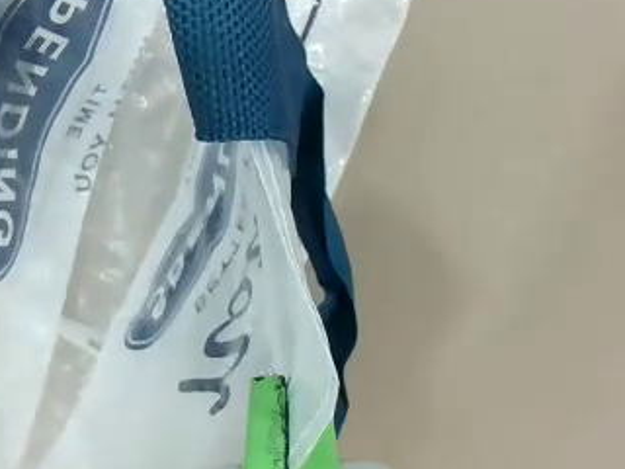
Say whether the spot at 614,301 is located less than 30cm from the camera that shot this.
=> No
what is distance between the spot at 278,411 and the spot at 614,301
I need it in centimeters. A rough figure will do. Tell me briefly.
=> Somewhere around 28cm.
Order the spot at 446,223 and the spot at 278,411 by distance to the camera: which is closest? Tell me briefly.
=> The spot at 278,411, it seems.
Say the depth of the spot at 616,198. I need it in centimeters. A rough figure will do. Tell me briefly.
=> Roughly 36cm from the viewpoint.
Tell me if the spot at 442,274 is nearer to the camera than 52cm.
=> Yes
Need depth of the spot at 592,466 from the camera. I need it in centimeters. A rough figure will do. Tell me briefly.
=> Depth: 36cm.
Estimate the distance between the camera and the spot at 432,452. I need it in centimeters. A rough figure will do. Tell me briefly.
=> Roughly 36cm.
